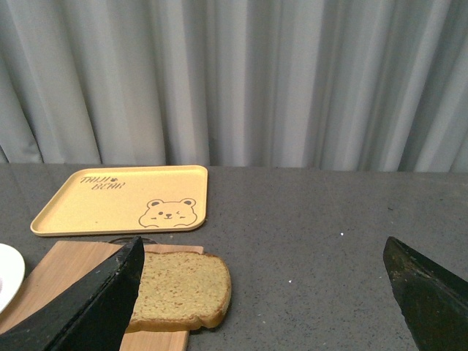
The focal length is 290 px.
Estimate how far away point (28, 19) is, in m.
0.55
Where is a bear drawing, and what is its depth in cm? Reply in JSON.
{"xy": [171, 213], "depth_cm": 55.5}
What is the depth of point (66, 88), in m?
0.63
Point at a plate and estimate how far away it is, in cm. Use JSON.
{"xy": [12, 262], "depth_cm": 41.1}
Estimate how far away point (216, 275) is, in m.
0.39
